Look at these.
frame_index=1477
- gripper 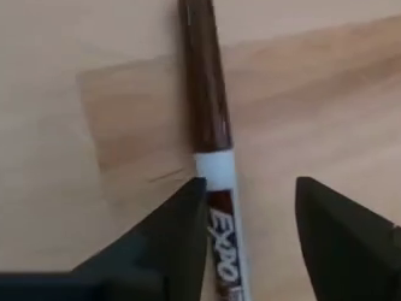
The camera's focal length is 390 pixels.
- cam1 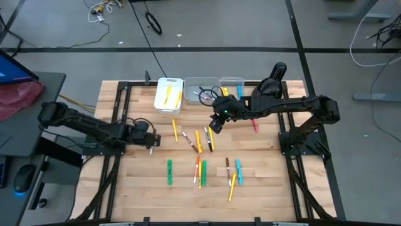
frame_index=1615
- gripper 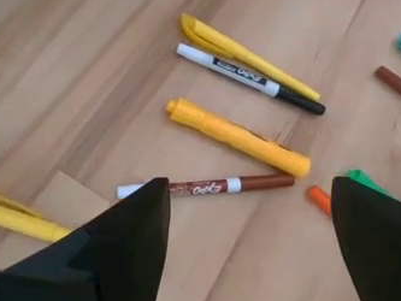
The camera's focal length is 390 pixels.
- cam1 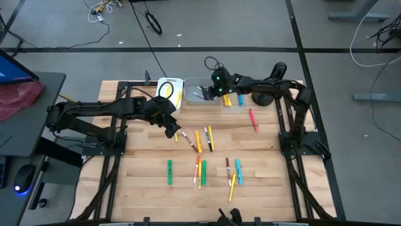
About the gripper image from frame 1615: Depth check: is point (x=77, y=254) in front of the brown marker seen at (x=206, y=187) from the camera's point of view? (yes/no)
Yes
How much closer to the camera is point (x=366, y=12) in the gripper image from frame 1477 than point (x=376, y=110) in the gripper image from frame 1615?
8.8 inches
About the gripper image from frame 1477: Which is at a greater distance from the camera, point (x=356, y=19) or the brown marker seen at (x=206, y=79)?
Point (x=356, y=19)
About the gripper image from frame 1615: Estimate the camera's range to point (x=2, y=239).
9.9 inches
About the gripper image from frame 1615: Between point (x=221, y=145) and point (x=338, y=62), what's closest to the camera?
Point (x=221, y=145)
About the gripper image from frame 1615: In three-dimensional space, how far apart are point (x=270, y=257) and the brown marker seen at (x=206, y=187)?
2.9 inches
